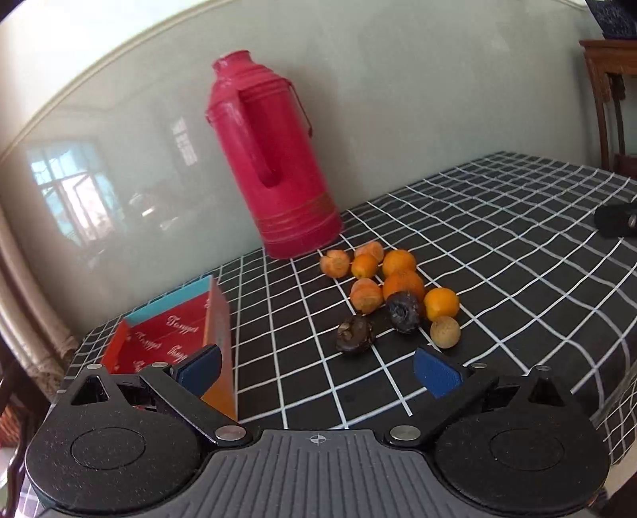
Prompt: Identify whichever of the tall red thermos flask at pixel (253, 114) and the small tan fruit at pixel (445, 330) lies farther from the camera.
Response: tall red thermos flask

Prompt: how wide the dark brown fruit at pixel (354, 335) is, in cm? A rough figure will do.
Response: 3

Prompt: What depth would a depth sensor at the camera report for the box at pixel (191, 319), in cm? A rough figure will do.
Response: 41

